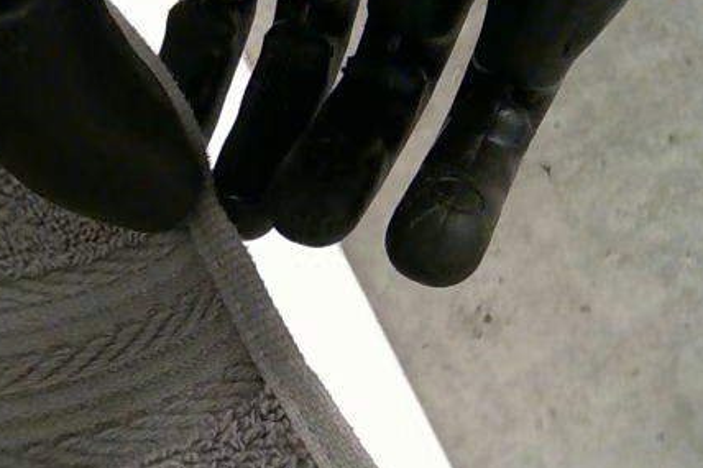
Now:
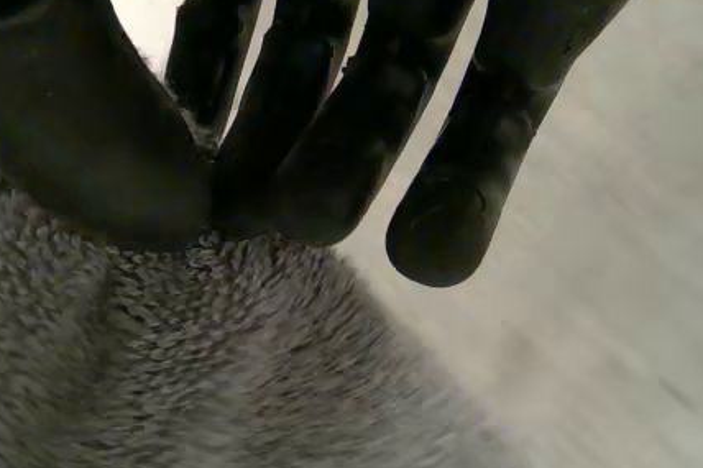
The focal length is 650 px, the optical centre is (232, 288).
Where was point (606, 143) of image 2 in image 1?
out of view
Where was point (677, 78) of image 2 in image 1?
out of view
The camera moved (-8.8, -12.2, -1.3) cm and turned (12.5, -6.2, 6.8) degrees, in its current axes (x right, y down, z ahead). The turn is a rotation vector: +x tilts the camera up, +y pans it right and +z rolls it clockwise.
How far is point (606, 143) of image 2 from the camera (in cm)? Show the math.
In image 1: out of view, so can't triangulate
Estimated depth ≈ 55.9 cm
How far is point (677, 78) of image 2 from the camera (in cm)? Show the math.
In image 1: out of view, so can't triangulate
Estimated depth ≈ 53.0 cm
